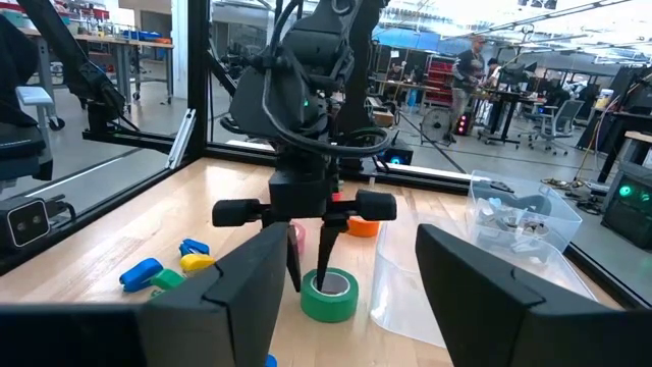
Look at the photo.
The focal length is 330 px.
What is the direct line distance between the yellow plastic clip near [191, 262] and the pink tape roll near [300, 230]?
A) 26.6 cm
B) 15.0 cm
B
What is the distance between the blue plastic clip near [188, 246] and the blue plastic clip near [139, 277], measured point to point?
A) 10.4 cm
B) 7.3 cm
B
